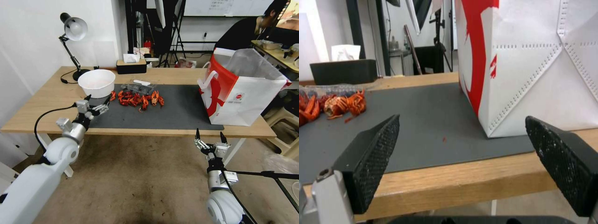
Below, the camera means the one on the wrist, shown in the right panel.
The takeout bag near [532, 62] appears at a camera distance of 19 cm.
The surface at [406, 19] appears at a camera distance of 256 cm.
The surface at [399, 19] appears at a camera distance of 250 cm.
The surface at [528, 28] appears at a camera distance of 18 cm.
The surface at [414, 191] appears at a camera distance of 15 cm.
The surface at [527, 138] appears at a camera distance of 21 cm.
